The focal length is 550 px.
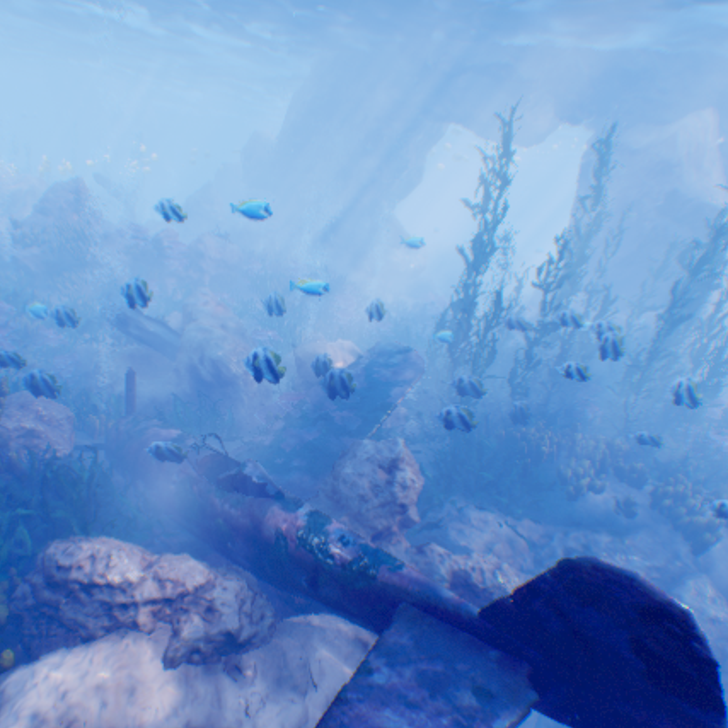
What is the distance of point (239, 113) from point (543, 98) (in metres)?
57.0

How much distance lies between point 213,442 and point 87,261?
12.1 metres

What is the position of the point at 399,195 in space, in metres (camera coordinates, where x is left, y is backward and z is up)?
(-1.99, -37.20, 10.78)

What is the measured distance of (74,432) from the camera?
40.0 ft

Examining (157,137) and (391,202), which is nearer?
(391,202)

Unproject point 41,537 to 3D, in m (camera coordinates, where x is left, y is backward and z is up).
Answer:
(5.25, -8.03, -2.83)

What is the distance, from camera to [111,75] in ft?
181

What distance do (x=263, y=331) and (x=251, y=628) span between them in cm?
1432

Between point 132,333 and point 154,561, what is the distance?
33.7 ft

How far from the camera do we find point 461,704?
4735 mm

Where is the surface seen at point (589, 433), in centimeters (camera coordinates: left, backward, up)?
(-615, -1619, -205)

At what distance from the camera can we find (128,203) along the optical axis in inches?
1338

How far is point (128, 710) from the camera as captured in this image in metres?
5.30

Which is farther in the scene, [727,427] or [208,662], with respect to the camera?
[727,427]

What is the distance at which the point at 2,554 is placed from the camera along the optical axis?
23.6 ft

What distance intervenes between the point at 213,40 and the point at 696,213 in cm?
2710

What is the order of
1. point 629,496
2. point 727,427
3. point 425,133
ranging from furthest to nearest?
point 425,133 > point 727,427 > point 629,496

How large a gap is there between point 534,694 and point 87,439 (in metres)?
10.7

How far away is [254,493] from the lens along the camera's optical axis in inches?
349

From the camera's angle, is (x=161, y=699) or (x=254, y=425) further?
(x=254, y=425)

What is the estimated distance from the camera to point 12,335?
15.6 m

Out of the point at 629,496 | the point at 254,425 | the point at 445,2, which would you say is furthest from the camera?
the point at 445,2

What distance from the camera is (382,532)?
9037 mm
